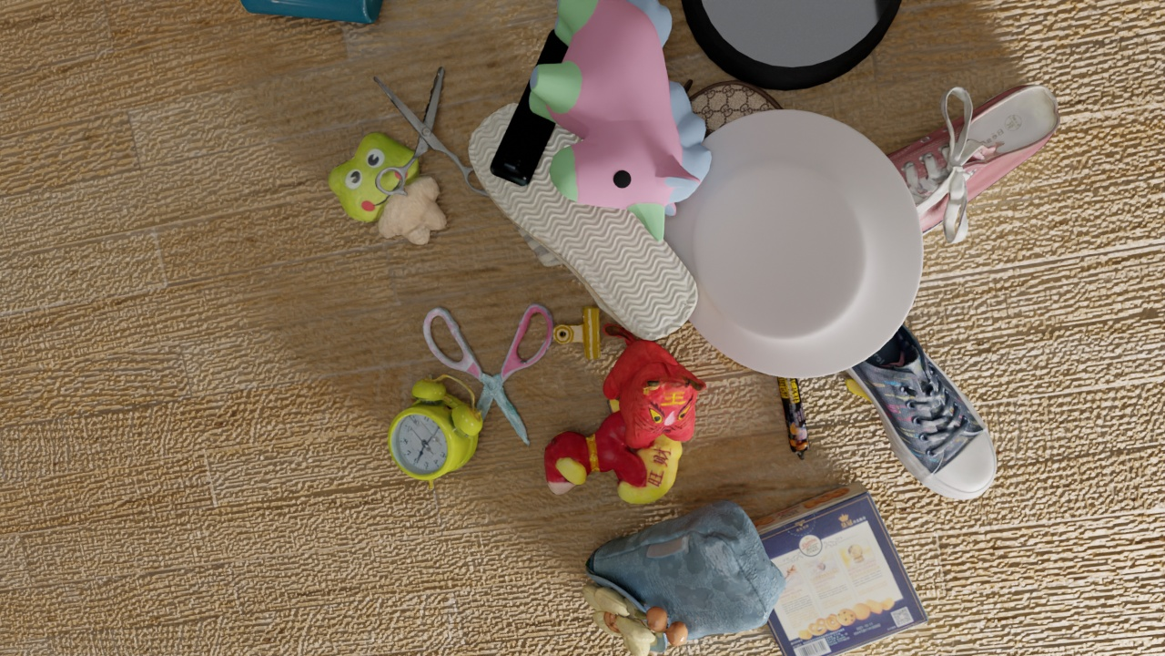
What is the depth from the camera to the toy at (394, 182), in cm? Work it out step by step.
Opposite edges: (358, 144), (445, 228)
True span across the view ≈ 12.0 cm
Apparent span = √((445 - 358)² + (228 - 144)²) = 121 px
Focal length ≈ 840 px
Distance = focal length × true span / apparent span = 840 × 12.0 / 121 = 83.3 cm
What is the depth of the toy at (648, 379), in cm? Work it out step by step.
Opposite edges: (630, 332), (630, 448)
True span across the view ≈ 10.9 cm
Apparent span = 448 - 332 = 116 px
Distance = focal length × true span / apparent span = 840 × 10.9 / 116 = 78.9 cm
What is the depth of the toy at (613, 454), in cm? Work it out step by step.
Opposite edges: (544, 452), (682, 452)
True span across the view ≈ 13.7 cm
Apparent span = 682 - 544 = 138 px
Distance = focal length × true span / apparent span = 840 × 13.7 / 138 = 83.4 cm
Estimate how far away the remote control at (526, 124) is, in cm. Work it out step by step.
Opposite edges: (565, 44), (505, 180)
True span across the view ≈ 13.8 cm
Apparent span = √((565 - 505)² + (180 - 44)²) = 149 px
Distance = focal length × true span / apparent span = 840 × 13.8 / 149 = 77.8 cm
